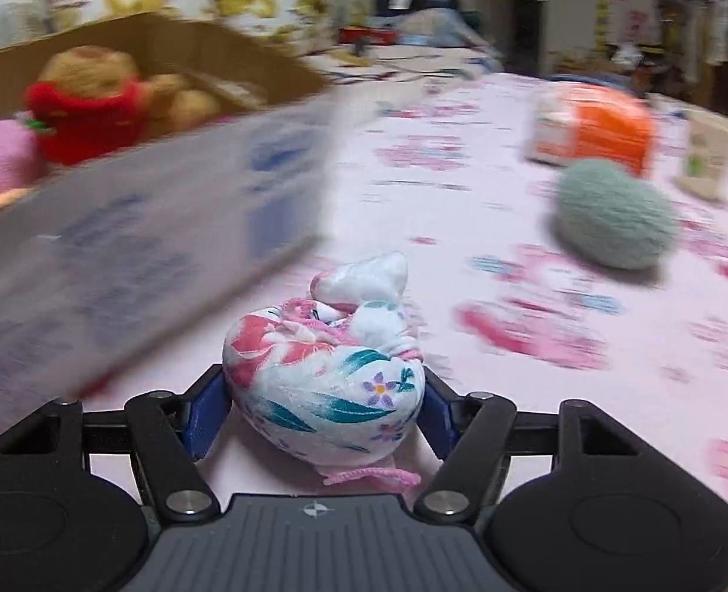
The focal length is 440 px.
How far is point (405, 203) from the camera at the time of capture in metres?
0.262

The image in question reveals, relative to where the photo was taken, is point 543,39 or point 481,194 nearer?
point 481,194

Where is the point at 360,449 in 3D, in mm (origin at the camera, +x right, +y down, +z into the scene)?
(0, 36, 101)

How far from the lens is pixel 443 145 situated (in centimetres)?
35.4

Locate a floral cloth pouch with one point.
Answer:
[327,367]

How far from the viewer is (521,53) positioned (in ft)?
13.182

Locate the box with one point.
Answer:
(120, 225)

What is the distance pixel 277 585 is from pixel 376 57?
4.814 ft

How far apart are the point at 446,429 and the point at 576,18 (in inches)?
164.13

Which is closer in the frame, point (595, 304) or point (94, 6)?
point (595, 304)

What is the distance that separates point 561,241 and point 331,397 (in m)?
0.185

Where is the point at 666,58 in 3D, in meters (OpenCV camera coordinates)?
(2.648, -1.916, 2.662)

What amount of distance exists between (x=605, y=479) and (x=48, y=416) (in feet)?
0.340

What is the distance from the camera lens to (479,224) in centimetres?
24.3

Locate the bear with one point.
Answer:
(96, 101)

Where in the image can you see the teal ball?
[617, 231]

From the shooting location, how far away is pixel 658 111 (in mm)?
593

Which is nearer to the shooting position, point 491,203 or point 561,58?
point 491,203

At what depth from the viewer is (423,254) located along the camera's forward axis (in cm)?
21.7

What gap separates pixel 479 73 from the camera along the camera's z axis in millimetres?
1223

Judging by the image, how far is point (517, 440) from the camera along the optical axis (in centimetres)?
8.3
